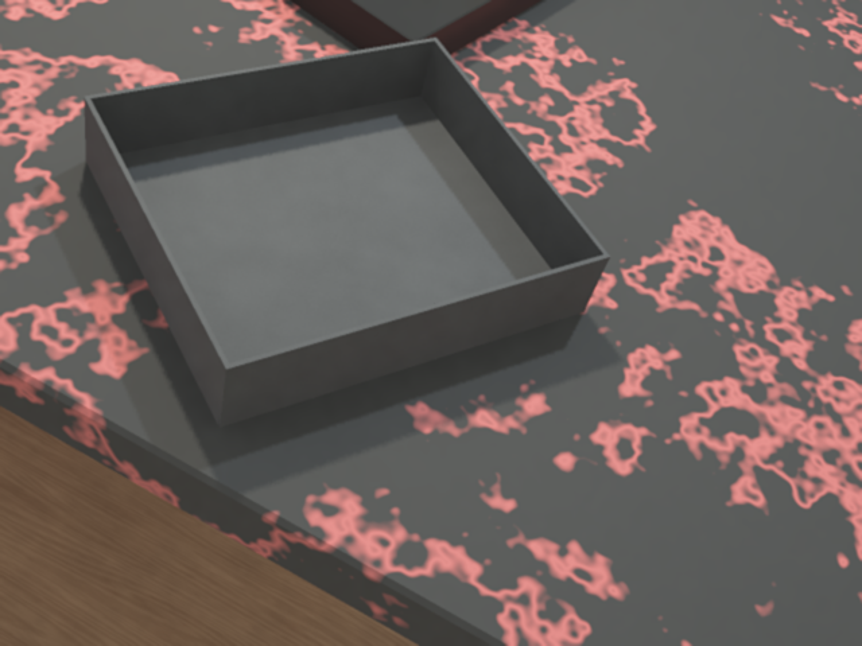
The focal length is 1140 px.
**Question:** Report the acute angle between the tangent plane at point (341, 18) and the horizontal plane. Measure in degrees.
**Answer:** 90

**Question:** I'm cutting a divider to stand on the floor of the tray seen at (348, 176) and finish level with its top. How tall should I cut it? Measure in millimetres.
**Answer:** 33

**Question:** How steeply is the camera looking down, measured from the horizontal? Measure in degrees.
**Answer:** 48

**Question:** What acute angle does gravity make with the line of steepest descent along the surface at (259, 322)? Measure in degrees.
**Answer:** 90

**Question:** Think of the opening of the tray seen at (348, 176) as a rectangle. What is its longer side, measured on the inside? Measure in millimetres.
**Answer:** 161

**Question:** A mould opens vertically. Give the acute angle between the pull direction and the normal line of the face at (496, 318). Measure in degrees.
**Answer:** 90

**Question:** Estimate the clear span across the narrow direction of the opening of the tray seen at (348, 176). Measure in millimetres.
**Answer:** 142

